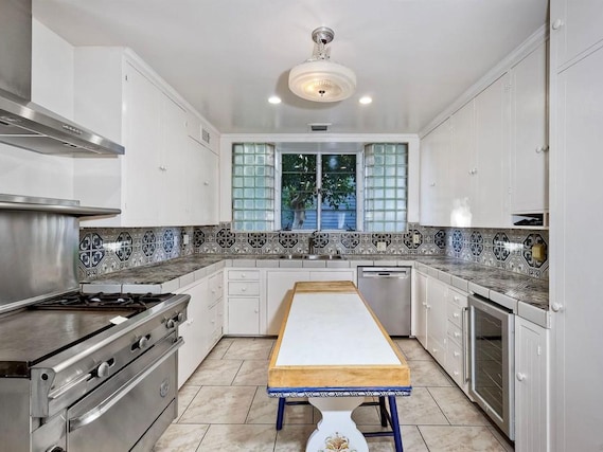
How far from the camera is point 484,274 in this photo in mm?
2524

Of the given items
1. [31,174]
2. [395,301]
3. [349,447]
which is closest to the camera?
[349,447]

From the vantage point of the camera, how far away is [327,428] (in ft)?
3.90

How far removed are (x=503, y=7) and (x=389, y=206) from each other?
103 inches

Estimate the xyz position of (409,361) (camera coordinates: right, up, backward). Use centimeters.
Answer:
(106, -133, -306)

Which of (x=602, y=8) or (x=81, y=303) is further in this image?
(x=81, y=303)

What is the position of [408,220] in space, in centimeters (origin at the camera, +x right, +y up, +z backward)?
(138, 7, -401)

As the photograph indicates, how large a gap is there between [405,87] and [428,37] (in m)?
0.70

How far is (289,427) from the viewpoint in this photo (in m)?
2.10

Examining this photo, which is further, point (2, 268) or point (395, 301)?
point (395, 301)

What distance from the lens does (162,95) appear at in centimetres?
258

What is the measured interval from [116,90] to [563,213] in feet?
8.53

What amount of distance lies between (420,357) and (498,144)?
2.12 m

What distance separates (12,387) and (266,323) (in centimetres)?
272

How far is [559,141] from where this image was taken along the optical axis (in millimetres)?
1431

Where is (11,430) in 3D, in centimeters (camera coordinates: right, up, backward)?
(-94, -67, -107)

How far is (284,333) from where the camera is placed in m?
1.43

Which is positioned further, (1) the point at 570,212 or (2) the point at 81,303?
(2) the point at 81,303

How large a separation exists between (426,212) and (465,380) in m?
1.94

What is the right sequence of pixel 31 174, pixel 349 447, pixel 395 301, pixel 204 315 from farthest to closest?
1. pixel 395 301
2. pixel 204 315
3. pixel 31 174
4. pixel 349 447

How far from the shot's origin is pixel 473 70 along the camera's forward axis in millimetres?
2272

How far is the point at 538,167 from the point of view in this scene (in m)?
1.81

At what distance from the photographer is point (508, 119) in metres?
2.10
